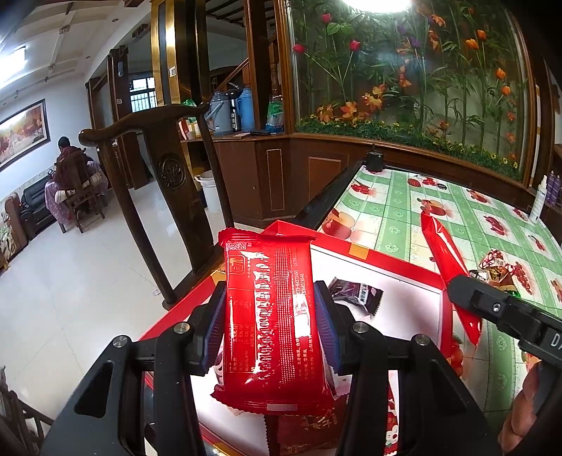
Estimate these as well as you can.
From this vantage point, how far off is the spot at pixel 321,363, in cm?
roughly 8.8 centimeters
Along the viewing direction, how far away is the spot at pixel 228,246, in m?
roughly 0.122 meters
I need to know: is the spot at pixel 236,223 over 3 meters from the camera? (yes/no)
no
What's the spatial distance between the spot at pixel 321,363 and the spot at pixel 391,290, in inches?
roughly 7.3 inches
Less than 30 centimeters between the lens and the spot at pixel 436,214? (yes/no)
no
